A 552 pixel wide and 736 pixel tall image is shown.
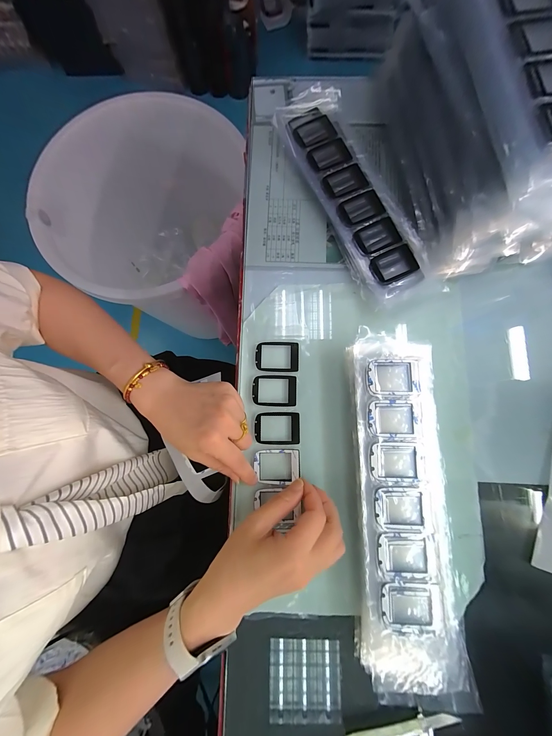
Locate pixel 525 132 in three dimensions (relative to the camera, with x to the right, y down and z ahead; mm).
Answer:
(201, -190, 206)

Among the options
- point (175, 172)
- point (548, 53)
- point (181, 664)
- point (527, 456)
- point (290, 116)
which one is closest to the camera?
point (181, 664)

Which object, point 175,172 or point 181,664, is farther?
point 175,172

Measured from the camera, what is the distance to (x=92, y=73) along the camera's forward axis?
1.317m

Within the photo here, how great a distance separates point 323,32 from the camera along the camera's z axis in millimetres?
1481

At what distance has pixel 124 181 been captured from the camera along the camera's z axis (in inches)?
30.11

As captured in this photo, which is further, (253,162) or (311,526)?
(253,162)

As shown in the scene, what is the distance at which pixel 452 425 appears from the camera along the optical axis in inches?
11.82

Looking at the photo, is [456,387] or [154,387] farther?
[456,387]

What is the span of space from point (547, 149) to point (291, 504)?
0.366 m

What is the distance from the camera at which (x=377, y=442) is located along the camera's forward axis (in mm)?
248

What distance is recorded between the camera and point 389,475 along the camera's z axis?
0.800ft

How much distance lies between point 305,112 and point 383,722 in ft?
2.294

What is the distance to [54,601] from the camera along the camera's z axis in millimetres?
186

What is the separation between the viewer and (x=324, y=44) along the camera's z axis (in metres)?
1.517

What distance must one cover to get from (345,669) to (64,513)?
309 millimetres

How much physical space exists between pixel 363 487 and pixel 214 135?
84.0cm

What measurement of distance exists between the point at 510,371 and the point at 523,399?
35 millimetres

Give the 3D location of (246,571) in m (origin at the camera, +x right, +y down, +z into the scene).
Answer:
(-0.023, 0.161, 0.202)

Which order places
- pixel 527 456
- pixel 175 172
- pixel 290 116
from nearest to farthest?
pixel 527 456, pixel 290 116, pixel 175 172

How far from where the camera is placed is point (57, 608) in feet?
0.618

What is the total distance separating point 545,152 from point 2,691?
549 millimetres

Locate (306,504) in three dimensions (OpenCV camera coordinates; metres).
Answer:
(0.029, 0.128, 0.239)
